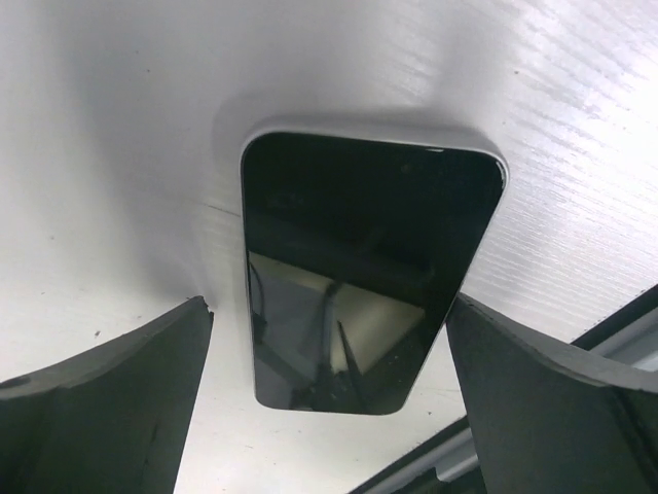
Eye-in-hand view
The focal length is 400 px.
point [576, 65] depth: 9.3 centimetres
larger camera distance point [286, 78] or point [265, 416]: Point [265, 416]
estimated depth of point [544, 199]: 11.8 centimetres
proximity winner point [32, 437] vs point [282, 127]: Point [32, 437]
